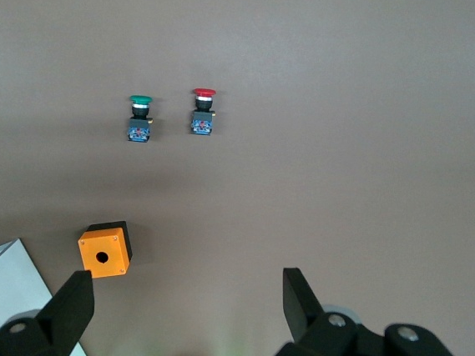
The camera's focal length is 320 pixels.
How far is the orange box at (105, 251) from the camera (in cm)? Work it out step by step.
True size ≈ 9.8 cm
Opposite edges: (102, 223), (108, 276)
Apparent size = √((108 − 102)² + (276 − 223)²) = 53 px
Depth = focal length × true size ÷ apparent size = 320 × 9.8 ÷ 53 = 59.2 cm
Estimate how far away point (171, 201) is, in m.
0.62
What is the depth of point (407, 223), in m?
0.64
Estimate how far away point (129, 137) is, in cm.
56.3
